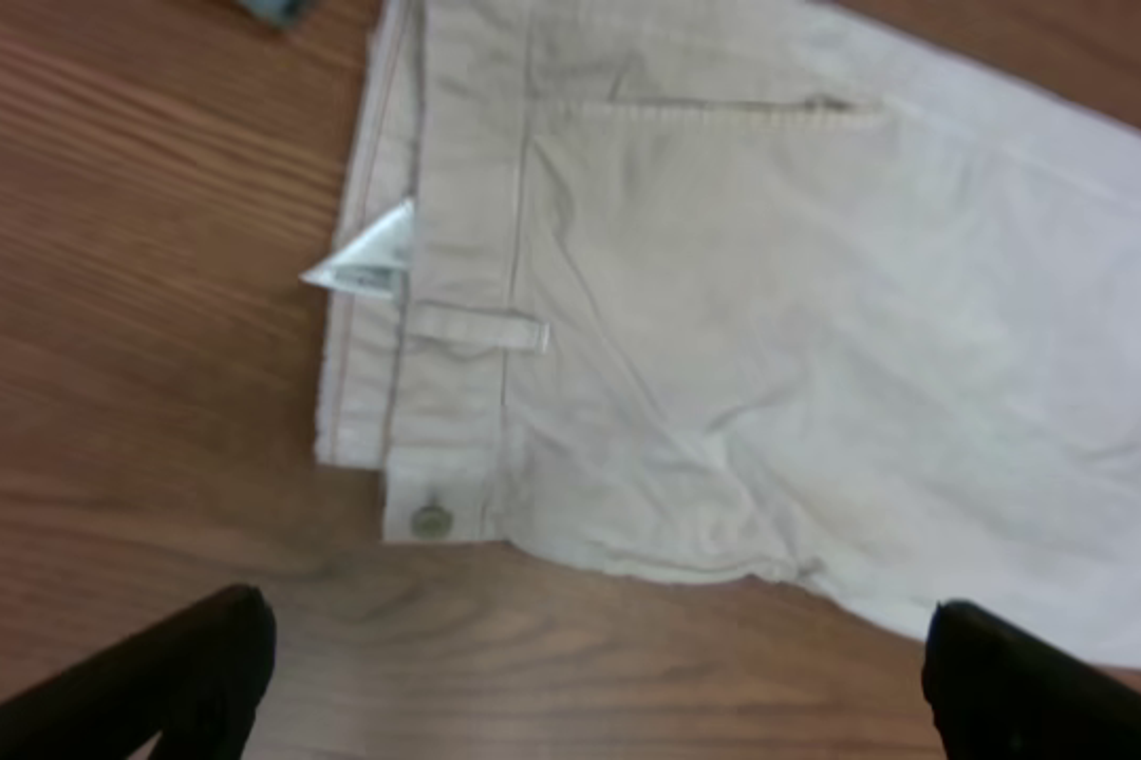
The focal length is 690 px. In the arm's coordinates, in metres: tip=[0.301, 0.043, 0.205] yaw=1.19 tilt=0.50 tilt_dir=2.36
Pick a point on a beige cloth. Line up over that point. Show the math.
Beige cloth: pixel (894, 391)
Spot straight below the gripper: (507, 468)
Offset right in the image ~ 0.196 m
Offset up in the image ~ 0.031 m
Image right, in the arm's axes = (cos(yaw), sin(yaw)) = (cos(1.19), sin(1.19)) = (0.372, 0.928)
Image up, in the arm's axes = (-sin(yaw), cos(yaw)) = (-0.928, 0.372)
Move = offset right * image right + offset up * image up = 0.196 * (0.372, 0.928) + 0.031 * (-0.928, 0.372) = (0.044, 0.193) m
Goal = tip + move = (0.301, 0.043) + (0.044, 0.193) = (0.345, 0.236) m
Length of the move = sqrt(0.044**2 + 0.193**2) = 0.198 m
Lined up before moving (within 0.02 m)? 0.198 >= 0.02, so no
